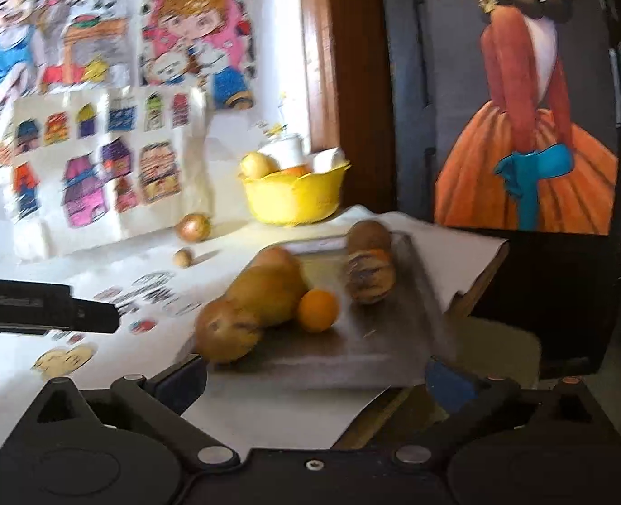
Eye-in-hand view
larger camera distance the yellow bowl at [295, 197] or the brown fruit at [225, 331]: The yellow bowl
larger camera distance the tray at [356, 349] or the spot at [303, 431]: The tray at [356, 349]
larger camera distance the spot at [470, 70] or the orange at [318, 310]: The spot at [470, 70]
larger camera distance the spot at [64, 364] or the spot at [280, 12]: The spot at [280, 12]
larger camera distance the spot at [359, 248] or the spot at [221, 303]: The spot at [359, 248]
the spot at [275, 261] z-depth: 0.33 metres
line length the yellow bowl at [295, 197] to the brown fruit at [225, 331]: 0.36 metres
